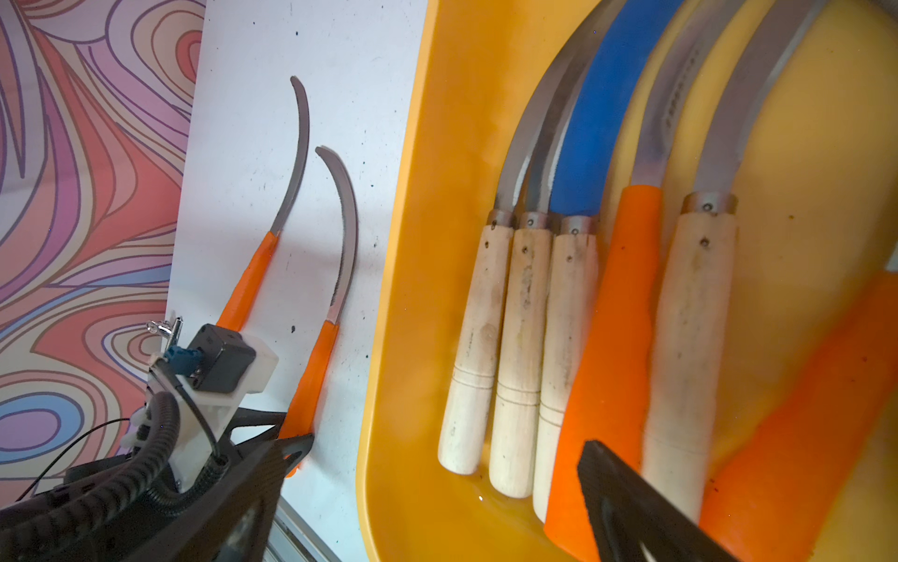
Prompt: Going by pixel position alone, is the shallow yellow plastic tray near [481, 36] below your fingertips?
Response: no

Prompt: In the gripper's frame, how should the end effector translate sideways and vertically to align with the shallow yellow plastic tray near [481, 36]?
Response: 1 inch right / 5 inches up

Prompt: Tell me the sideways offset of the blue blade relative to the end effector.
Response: 3 inches right

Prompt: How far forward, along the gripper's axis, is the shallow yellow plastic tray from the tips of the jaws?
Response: 6 inches

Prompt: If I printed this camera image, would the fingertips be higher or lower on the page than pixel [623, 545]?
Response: higher

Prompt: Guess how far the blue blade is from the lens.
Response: 6 inches

